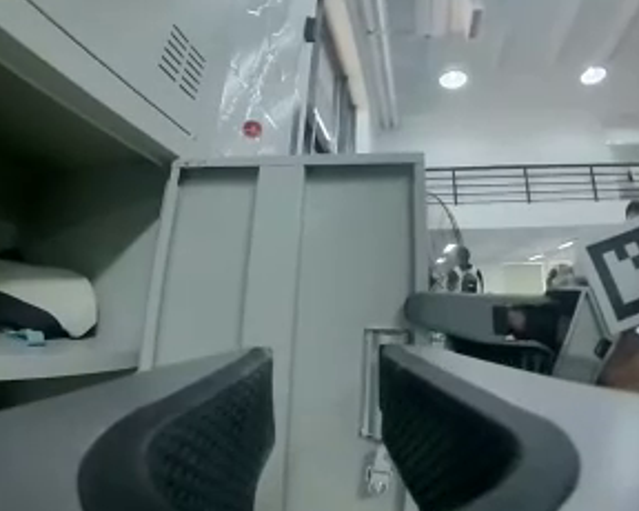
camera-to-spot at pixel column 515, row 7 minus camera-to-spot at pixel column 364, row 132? Around -2497 millimeters.
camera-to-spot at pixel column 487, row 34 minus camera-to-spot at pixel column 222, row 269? Around 3819 millimeters.
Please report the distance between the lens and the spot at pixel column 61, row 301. Around 335 millimeters.
